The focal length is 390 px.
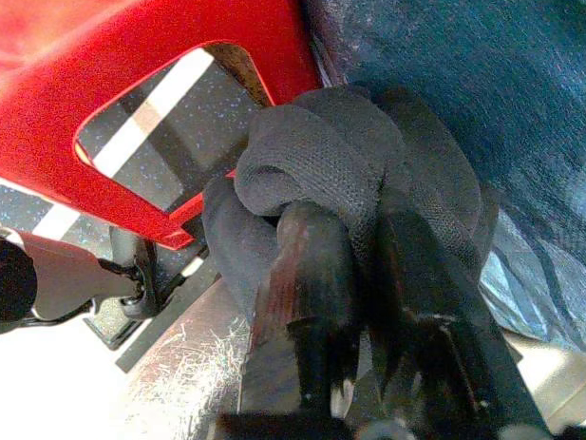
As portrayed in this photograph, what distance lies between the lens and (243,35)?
288 millimetres

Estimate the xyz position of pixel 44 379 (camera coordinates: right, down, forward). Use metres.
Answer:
(-0.470, 0.301, 0.718)

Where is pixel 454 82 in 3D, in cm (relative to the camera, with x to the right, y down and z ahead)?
(7.7, -6.6, 18.1)

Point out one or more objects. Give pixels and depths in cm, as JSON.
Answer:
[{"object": "stool", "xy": [131, 77], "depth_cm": 27.1}, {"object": "dark knitted cloth", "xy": [321, 153], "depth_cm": 8.1}]

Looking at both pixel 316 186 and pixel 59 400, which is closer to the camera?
pixel 316 186

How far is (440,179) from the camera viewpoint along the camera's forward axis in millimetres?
140

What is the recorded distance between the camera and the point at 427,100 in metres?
0.203

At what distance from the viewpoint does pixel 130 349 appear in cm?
68.8

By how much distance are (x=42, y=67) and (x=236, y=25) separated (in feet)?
0.429

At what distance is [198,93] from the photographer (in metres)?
0.680

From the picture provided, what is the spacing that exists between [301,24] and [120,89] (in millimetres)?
151

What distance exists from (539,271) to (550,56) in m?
0.156

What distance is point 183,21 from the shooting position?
0.255 m

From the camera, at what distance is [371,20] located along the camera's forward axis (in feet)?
0.646

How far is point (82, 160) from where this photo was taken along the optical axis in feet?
1.037

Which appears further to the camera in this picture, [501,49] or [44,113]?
[44,113]

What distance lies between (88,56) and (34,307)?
0.896ft

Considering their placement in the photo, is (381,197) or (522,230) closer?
(381,197)
